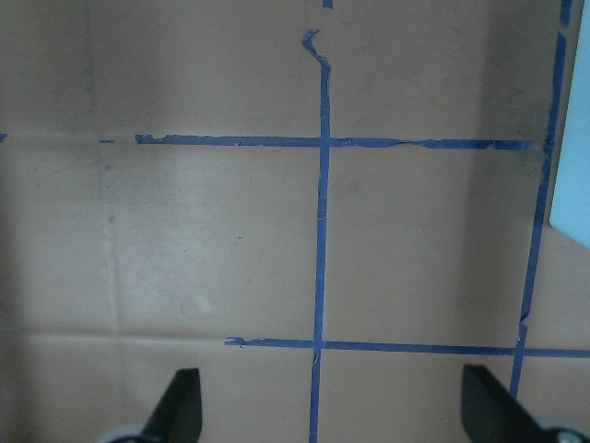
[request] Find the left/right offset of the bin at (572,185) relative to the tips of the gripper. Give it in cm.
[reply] 26.3 cm to the right
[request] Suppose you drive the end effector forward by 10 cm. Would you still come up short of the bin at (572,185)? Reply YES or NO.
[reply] YES
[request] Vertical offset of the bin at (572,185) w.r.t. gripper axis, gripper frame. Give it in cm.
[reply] 7.0 cm up
